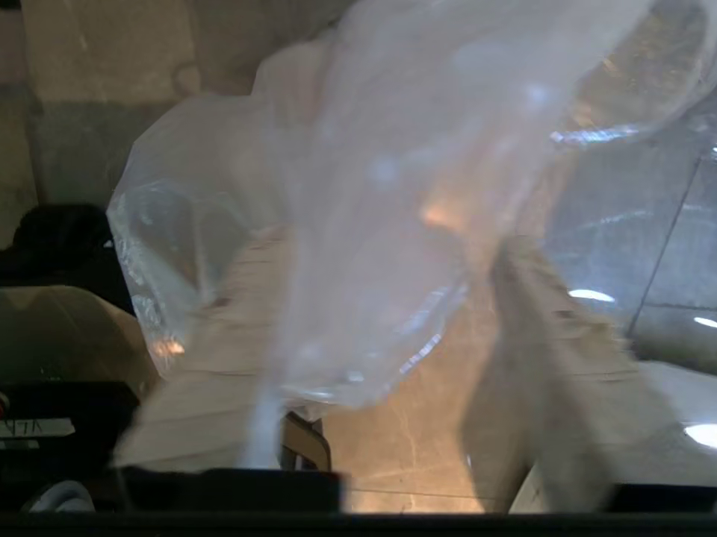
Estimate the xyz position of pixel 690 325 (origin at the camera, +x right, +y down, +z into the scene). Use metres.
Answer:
(0.481, 0.083, 0.701)

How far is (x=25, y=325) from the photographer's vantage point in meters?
0.400

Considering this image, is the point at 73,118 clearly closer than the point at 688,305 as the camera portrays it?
Yes

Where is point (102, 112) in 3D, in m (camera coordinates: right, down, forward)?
(-0.294, -0.180, 0.551)

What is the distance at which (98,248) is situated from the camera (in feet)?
1.588

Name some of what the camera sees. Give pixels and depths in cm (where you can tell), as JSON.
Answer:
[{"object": "bag", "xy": [396, 186]}, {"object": "white label", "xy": [1, 427], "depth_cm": 44.2}, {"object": "floor", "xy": [666, 223], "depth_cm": 63.0}]

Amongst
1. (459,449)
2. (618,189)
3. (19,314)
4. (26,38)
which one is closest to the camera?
(19,314)

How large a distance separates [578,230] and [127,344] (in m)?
0.543

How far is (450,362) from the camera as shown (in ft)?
2.336

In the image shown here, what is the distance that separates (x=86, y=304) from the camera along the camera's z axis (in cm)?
39.5

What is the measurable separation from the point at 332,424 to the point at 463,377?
0.707ft

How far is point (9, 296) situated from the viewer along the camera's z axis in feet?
1.278

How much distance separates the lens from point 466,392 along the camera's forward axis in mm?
738

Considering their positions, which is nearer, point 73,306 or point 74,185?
point 73,306

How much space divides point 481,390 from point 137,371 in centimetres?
50.3

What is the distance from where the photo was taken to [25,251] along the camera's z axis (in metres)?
0.445

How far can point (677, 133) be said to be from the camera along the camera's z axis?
57.9 centimetres

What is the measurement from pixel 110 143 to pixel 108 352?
0.279 m
